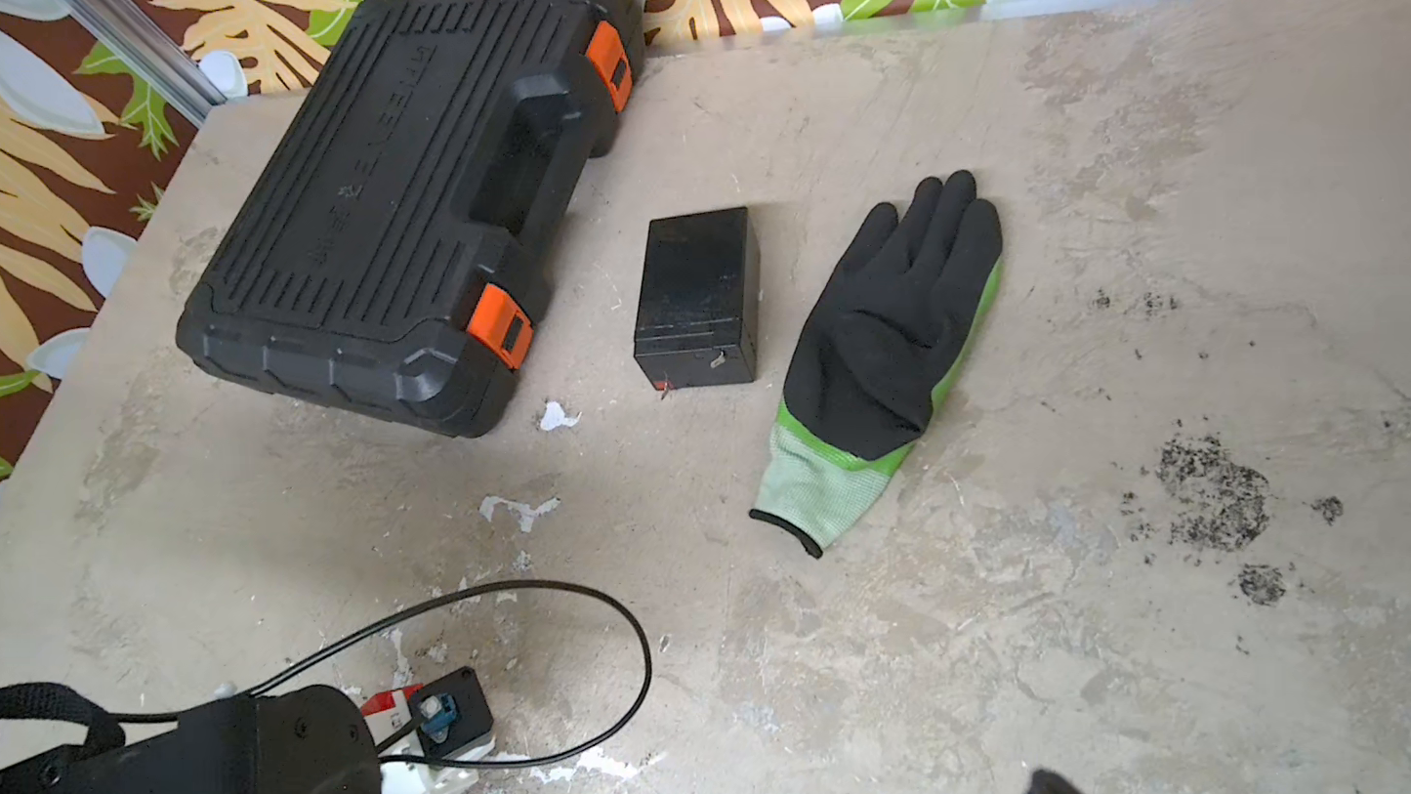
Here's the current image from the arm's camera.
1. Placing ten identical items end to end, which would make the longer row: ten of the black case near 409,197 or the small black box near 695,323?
the black case
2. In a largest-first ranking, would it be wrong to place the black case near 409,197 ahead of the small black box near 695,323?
no
